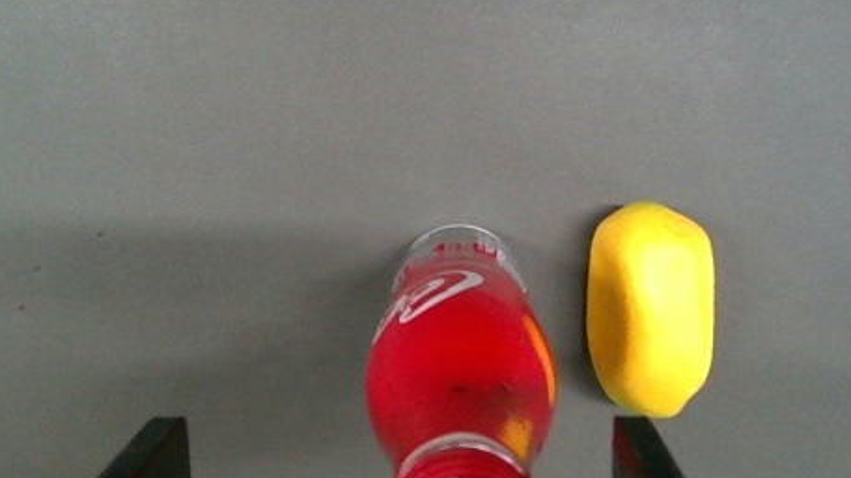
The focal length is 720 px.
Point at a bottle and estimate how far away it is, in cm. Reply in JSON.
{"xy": [460, 368], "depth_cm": 16.7}
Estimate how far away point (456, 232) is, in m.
0.296
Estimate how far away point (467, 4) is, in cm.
28.8
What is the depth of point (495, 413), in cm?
15.2
